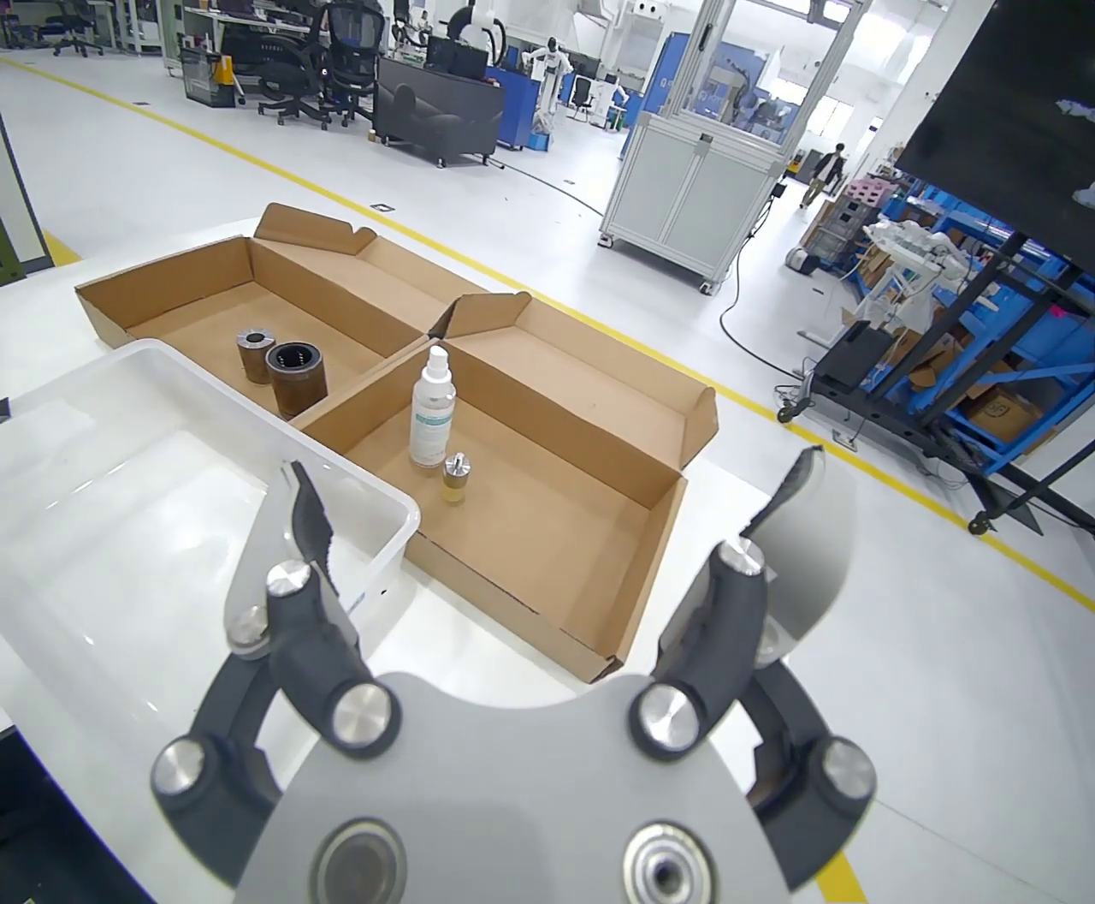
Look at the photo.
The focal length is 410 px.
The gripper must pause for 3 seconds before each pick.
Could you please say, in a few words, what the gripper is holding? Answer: Nothing; it is open and empty.
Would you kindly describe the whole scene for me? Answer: A gripper is positioned over a white table that holds two open cardboard boxes and a translucent plastic tub. The boxes contain a white bottle and a few metal parts. Behind the table is a bright workshop with office chairs, equipment, blue shelving and a large dark screen.
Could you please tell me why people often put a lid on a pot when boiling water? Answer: A lid keeps heat and steam in, so the water boils sooner.
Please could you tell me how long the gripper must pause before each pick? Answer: The gripper must pause for 3 seconds before each pick.
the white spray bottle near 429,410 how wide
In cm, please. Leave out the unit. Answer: 4.0
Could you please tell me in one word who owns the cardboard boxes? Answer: Unknown
